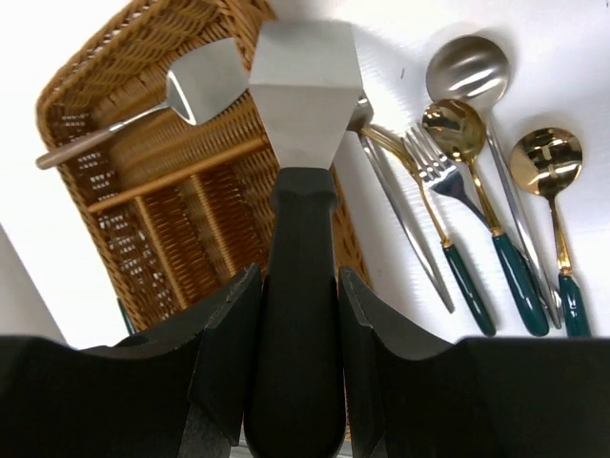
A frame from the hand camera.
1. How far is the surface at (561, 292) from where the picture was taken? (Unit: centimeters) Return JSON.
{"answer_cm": 26.0}
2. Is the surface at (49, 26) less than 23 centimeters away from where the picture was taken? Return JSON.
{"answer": false}
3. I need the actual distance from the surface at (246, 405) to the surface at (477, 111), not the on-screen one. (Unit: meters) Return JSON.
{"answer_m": 0.222}
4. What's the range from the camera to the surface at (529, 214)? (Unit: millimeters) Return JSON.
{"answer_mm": 257}
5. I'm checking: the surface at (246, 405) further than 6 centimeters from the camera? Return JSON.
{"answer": true}
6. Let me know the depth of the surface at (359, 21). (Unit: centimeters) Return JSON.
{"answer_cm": 26.5}
